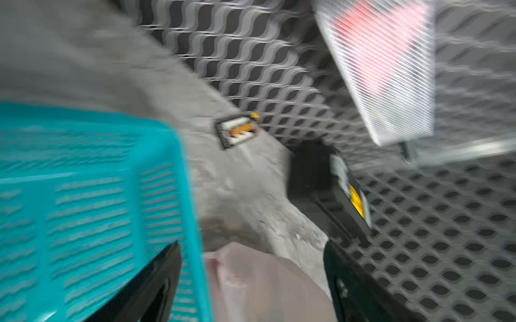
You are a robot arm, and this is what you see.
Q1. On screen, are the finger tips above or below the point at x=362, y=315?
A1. above

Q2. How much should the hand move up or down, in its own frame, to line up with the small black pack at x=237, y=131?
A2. down 87 millimeters

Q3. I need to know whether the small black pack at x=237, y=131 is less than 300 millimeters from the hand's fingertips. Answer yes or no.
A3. no

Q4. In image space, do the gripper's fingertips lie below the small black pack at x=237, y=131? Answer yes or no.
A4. yes

